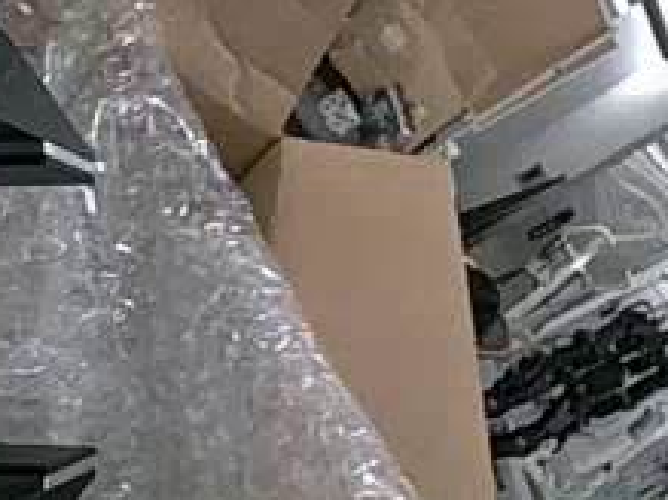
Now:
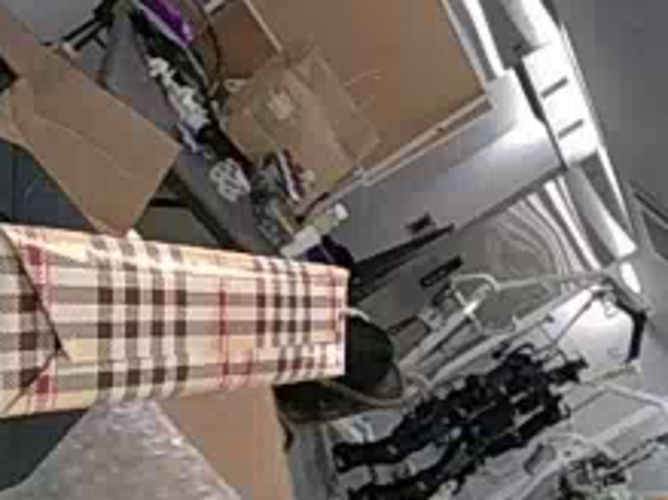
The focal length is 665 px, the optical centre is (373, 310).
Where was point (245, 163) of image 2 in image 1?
[355, 98]
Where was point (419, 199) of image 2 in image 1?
[531, 147]
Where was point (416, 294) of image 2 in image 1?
[524, 245]
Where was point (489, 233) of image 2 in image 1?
[603, 184]
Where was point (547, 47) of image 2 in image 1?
out of view
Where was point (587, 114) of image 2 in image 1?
out of view
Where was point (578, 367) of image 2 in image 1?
out of view
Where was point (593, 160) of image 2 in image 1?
out of view
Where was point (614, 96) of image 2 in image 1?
out of view
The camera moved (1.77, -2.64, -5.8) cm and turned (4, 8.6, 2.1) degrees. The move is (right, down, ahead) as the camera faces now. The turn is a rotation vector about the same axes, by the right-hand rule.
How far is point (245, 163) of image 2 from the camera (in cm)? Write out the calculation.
In image 1: (355, 98)
Lens distortion: small
With the camera's turn undone = (355, 98) rotated by (-4, -8.6, -2.1) degrees = (248, 148)
Disparity in y = 148 - 163 = -15 px
Pixels from centre = 148 - 310 = -162 px
Depth = (focal length × move down - pixels from centre × move ahead) / disparity = (665 × (-2.64) - (-162) × (-5.8)) / (-15) = (-1755.6 - 939.6) / (-15) = -2695.2 / (-15) = 179.7 cm
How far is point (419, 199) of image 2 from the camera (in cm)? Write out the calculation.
In image 1: (531, 147)
Lens distortion: small
With the camera's turn undone = (531, 147) rotated by (-4, -8.6, -2.1) degrees = (422, 195)
Disparity in y = 195 - 199 = -4 px, too small to triangulate
Estimated depth ≈ 574.8 cm
